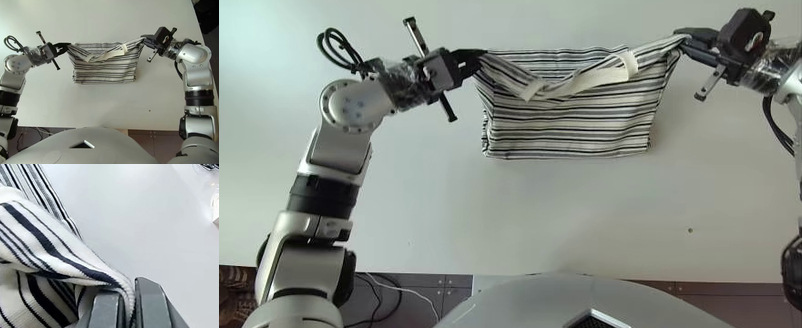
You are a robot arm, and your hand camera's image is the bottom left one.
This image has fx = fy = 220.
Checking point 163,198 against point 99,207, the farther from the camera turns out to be point 163,198.
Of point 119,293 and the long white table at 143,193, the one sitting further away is the long white table at 143,193.
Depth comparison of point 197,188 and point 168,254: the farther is point 197,188.
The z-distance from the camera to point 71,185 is 340 millimetres.
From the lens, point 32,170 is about 318 millimetres away.
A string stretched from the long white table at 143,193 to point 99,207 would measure 122 millimetres.
